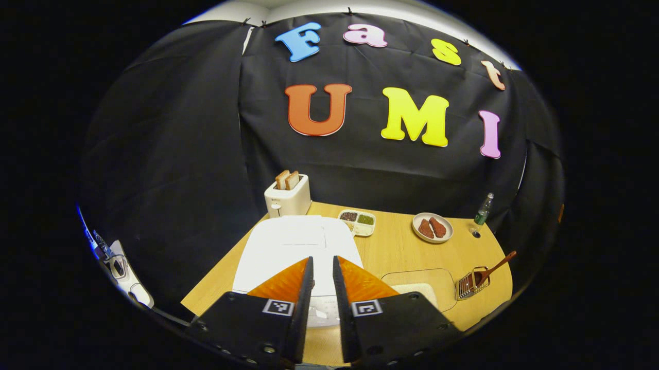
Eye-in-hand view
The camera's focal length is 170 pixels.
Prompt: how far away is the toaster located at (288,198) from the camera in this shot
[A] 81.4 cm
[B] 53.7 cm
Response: [B] 53.7 cm

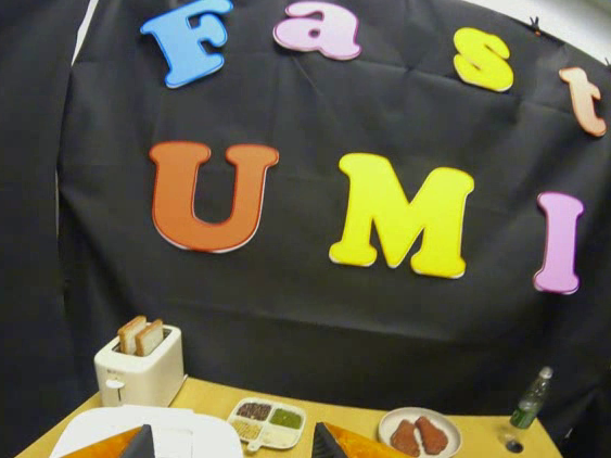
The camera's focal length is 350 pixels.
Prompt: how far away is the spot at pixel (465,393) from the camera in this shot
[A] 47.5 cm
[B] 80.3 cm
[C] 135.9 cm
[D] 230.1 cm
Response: [B] 80.3 cm

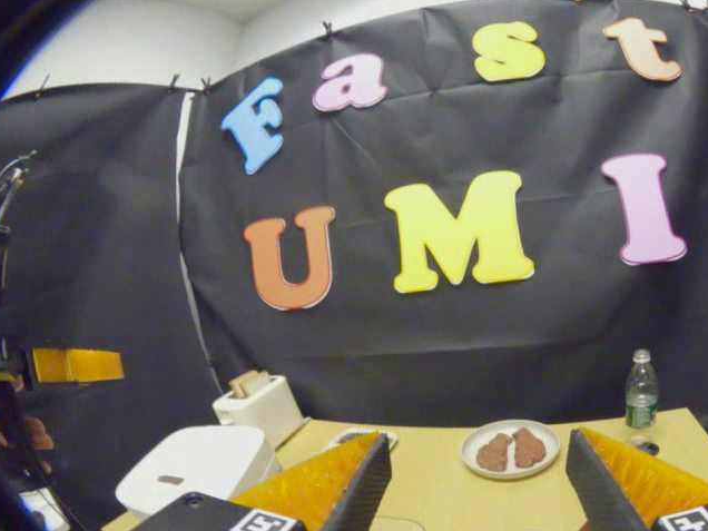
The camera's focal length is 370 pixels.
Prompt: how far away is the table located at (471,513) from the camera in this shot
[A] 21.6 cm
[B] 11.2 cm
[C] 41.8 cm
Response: [C] 41.8 cm

